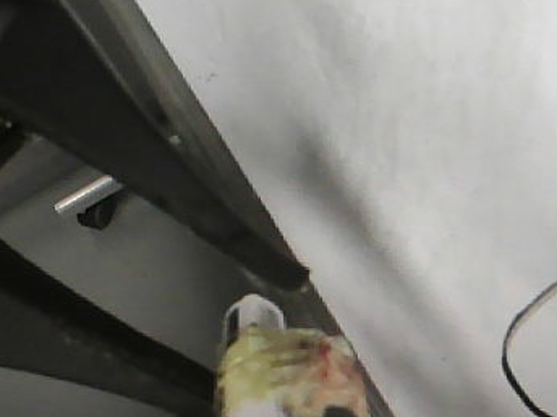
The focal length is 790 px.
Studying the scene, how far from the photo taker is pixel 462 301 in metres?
0.246

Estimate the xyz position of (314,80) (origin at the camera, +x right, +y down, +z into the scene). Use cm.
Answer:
(1.3, -4.7, 29.5)

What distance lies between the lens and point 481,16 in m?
0.233

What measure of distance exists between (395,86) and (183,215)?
0.136m

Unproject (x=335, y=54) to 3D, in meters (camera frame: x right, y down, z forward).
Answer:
(0.020, -0.054, 0.284)

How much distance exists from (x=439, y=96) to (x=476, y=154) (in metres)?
0.023

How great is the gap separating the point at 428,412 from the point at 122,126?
16.7cm

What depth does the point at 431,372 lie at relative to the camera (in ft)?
0.848

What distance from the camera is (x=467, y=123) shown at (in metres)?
0.239

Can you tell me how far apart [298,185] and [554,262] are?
0.115m

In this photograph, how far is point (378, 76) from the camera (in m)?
0.268

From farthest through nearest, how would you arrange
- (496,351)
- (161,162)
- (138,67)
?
(138,67)
(496,351)
(161,162)

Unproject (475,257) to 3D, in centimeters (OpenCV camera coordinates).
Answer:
(5.9, 1.5, 24.0)

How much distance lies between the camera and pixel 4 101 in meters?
0.135

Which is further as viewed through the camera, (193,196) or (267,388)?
(193,196)

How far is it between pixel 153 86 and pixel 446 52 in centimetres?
18.0

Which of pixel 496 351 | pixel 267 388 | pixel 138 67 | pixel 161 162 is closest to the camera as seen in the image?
pixel 267 388

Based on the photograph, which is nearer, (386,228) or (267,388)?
(267,388)

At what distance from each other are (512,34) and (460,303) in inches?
3.17

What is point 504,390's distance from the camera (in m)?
0.235

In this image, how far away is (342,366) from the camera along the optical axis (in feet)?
0.413

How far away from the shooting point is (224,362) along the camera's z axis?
0.132m

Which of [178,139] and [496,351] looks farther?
[178,139]
